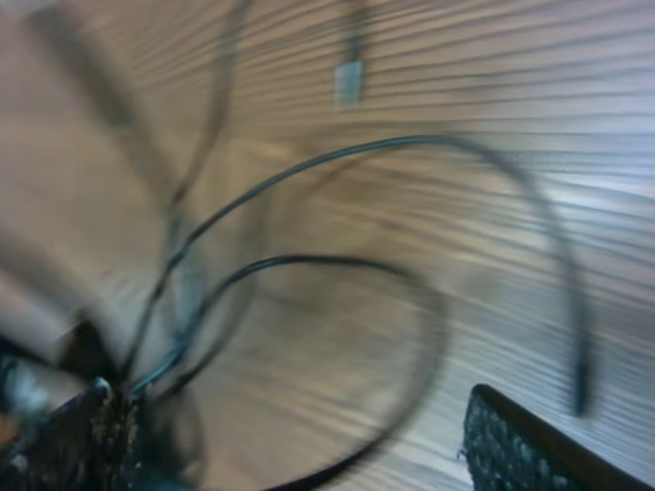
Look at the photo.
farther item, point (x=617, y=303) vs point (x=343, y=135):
point (x=343, y=135)
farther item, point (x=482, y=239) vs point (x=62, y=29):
point (x=62, y=29)
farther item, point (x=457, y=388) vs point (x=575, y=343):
point (x=457, y=388)
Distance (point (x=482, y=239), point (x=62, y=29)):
22.3in
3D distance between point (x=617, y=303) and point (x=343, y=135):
6.9in
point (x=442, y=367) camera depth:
10.2in
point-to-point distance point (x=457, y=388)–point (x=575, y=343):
2.7in
